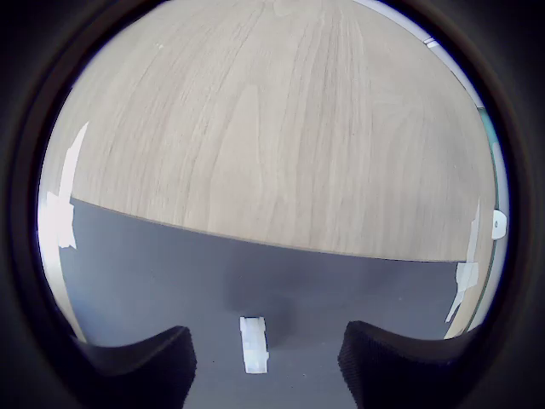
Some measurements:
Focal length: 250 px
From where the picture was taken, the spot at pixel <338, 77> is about 11.7 centimeters away.
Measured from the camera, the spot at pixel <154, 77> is 10.2 centimeters away.
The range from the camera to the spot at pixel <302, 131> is 11.4 centimeters.
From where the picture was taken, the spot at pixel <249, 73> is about 11.0 centimeters away.
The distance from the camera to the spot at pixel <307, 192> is 11.4 centimeters.
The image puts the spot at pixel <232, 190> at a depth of 11.0 centimeters.
